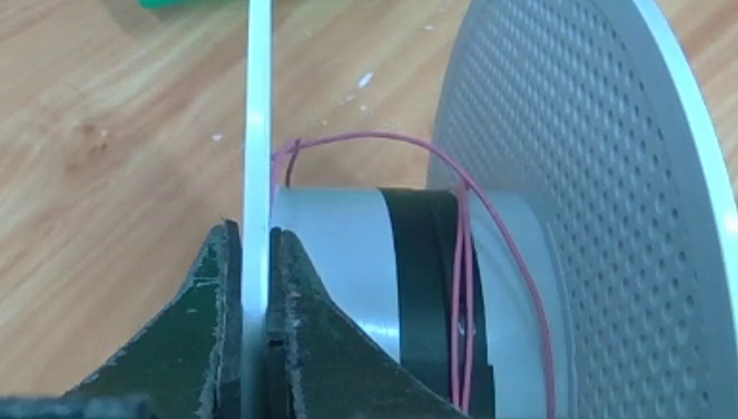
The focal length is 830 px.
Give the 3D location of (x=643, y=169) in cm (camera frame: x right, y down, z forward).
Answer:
(4.3, -0.7, 13.8)

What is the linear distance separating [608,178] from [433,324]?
0.141 feet

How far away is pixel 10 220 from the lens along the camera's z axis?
34.5 centimetres

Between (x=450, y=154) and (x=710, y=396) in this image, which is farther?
(x=450, y=154)

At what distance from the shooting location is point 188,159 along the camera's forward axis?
0.355 meters

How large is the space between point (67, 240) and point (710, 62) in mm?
286

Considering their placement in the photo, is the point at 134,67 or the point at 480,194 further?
the point at 134,67

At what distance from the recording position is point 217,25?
1.225 feet

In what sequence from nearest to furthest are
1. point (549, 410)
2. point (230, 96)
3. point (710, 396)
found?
1. point (710, 396)
2. point (549, 410)
3. point (230, 96)

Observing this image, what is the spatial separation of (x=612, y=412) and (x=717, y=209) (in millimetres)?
46

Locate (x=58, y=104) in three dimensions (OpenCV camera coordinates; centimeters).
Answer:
(-14.2, -4.8, 36.0)

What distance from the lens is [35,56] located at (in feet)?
1.204

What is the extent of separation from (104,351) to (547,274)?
8.72 inches

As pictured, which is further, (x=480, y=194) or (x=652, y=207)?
(x=480, y=194)

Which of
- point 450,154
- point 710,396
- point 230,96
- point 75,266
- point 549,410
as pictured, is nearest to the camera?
point 710,396

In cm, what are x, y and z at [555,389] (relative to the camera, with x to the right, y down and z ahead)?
(3.4, 3.3, 16.3)

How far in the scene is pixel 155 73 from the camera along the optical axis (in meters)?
0.366

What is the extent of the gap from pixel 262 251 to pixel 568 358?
0.244 ft

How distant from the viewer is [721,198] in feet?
0.384

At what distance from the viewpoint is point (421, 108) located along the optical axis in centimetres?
36.3

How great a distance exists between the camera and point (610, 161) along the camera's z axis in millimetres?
148

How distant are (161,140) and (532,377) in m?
0.236

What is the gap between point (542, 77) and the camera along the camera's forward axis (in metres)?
0.175
